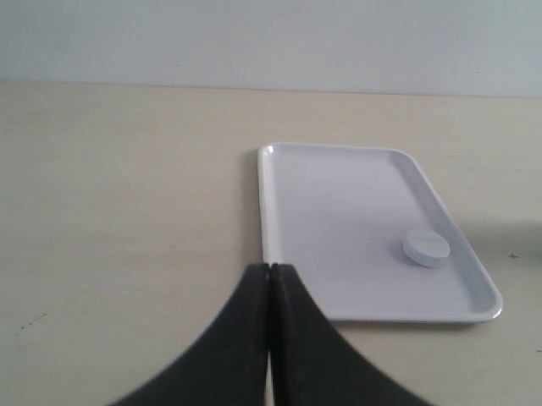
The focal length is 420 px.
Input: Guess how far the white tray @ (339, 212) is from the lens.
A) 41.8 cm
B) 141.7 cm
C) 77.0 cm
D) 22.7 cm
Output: A
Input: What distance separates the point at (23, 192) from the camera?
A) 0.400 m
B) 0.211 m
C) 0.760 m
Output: A
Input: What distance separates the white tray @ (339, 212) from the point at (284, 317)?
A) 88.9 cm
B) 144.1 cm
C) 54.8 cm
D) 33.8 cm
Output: D
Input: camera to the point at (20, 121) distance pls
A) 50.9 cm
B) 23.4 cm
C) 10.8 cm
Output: A
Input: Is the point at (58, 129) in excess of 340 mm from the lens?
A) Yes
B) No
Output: A
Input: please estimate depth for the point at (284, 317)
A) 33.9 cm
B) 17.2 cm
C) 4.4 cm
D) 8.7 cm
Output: D
